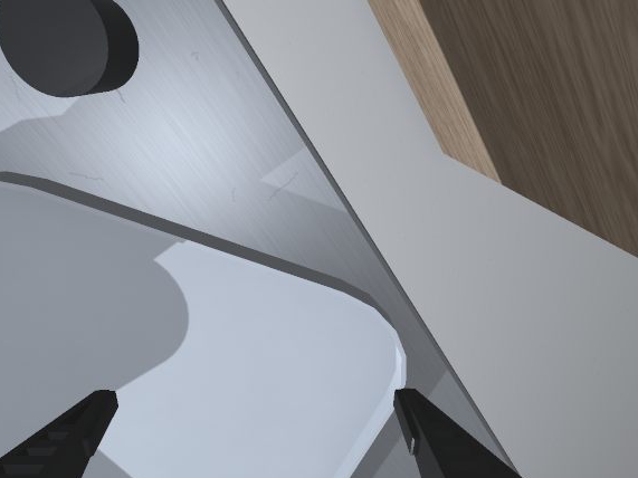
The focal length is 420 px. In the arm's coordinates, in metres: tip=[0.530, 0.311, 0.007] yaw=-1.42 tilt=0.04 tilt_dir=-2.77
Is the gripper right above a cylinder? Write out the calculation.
Cylinder: pixel (68, 45)
Spot straight below the gripper: (262, 289)
Gap right in the picture ≈ -0.059 m
Gap up in the picture ≈ 0.106 m
Picture right, in the arm's axes = (cos(yaw), sin(yaw)) = (cos(-1.42), sin(-1.42)) = (0.150, -0.989)
Picture up, in the arm's axes = (-sin(yaw), cos(yaw)) = (0.989, 0.150)
Move = gap right × picture right + gap up × picture up = -0.059 × (0.150, -0.989) + 0.106 × (0.989, 0.150) = (0.096, 0.074) m
Goal = tip + move = (0.530, 0.311) + (0.096, 0.074) = (0.626, 0.385) m
Distance to move = √(0.096² + 0.074²) = 0.121 m
Lined up (within 0.02 m)? 0.121 ≥ 0.02, so no
